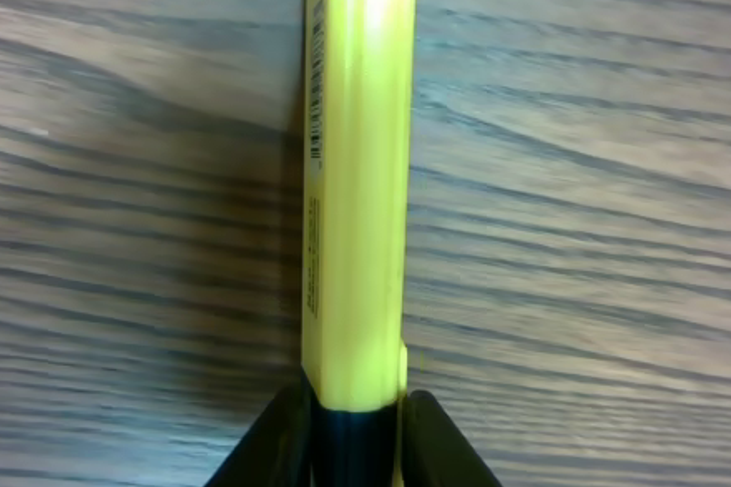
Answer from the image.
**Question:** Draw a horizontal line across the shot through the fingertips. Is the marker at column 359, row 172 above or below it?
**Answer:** Above.

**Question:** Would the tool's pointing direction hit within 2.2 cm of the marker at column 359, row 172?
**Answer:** Nope.

